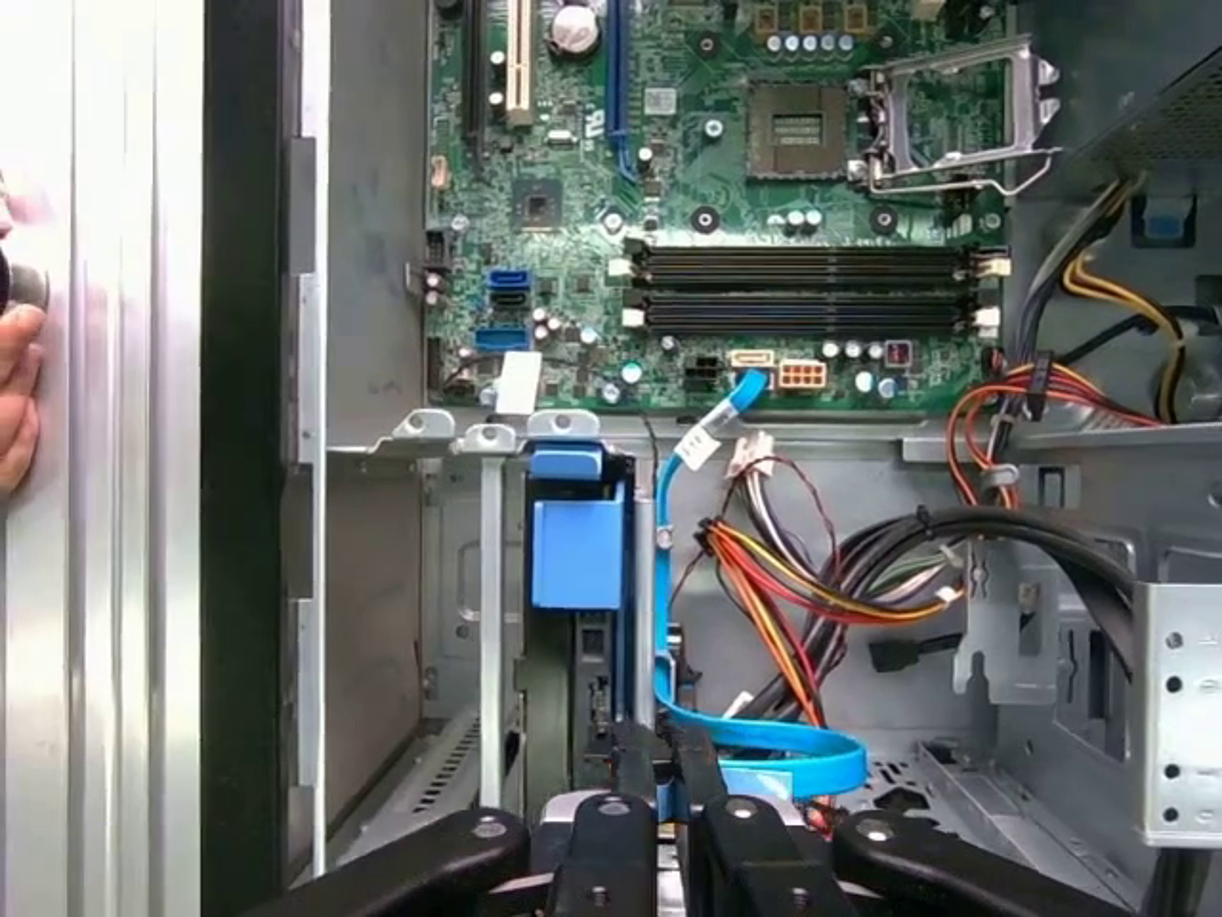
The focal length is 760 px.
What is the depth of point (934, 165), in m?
0.304
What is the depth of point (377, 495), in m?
0.283
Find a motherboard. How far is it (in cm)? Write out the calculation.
Pixel: (659, 218)
Opposite edges: (428, 206), (1003, 206)
Span in the image = 1003 − 428 = 575 px
Actual span ≈ 24.4 cm
Depth = focal length × actual span / span in the image = 760 × 24.4 / 575 = 32.3 cm
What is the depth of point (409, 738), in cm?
30.7
